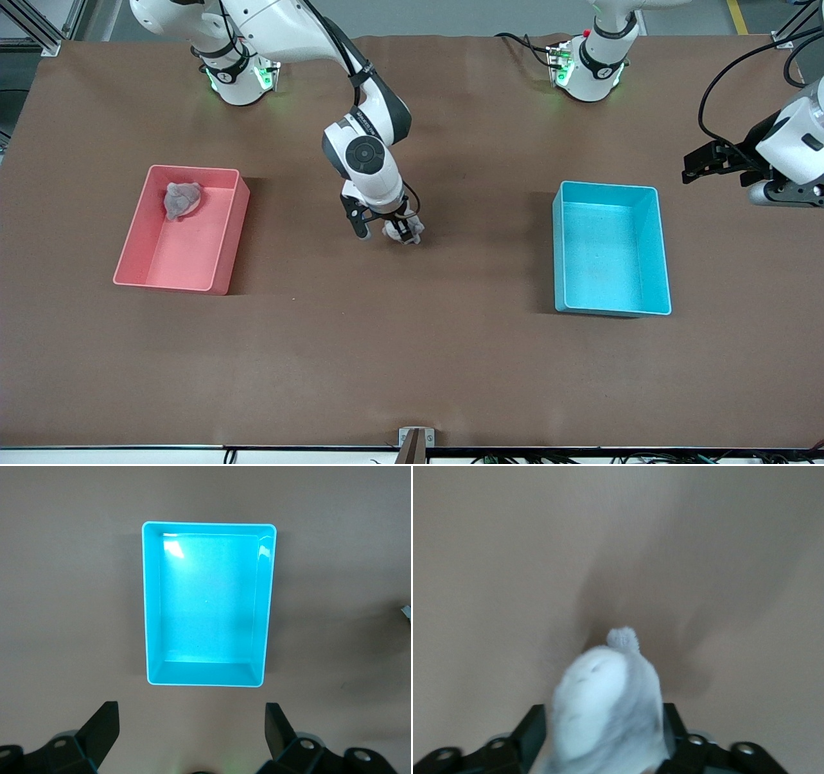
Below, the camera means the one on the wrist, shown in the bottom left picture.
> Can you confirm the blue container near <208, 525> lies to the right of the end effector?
yes
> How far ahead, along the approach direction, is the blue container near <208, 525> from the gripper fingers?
about 30.9 cm
